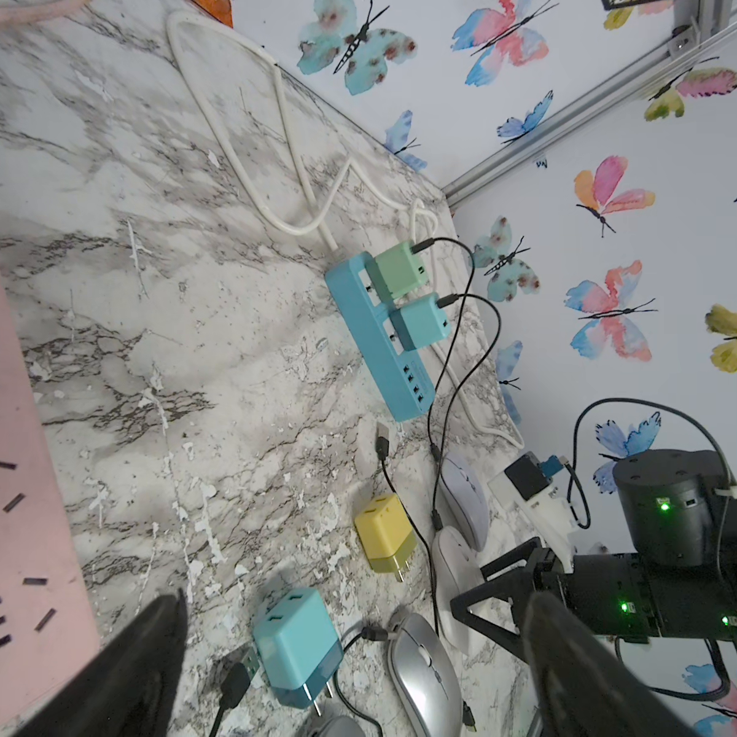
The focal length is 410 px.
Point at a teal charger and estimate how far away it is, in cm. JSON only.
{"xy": [295, 635], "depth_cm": 23.0}
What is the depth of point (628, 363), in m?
0.655
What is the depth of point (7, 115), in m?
0.213
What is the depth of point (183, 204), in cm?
28.6
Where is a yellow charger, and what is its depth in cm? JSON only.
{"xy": [381, 523], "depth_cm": 31.7}
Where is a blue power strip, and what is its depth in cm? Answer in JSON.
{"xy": [398, 370], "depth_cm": 39.7}
